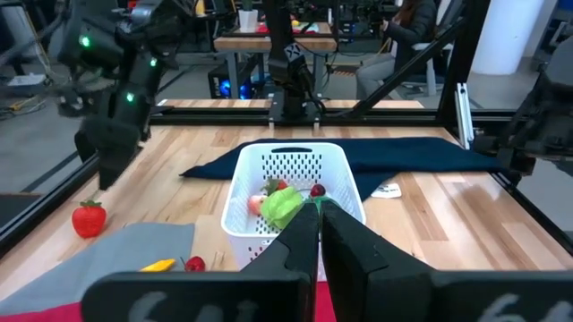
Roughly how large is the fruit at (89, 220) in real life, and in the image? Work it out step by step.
Physical span: about 5.0 cm
Edge pixels: (89, 200), (89, 237)
Span in pixels = 237 - 200 = 37 px
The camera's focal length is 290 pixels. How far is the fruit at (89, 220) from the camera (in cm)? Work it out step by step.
Distance = focal length * physical span / span in pixels = 290 * 5.0 / 37 = 39.2 cm
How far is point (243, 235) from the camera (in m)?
0.274
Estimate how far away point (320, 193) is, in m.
0.438
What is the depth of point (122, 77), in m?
0.377
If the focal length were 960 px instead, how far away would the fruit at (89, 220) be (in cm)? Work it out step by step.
Distance = focal length * physical span / span in pixels = 960 * 5.0 / 37 = 129.7 cm
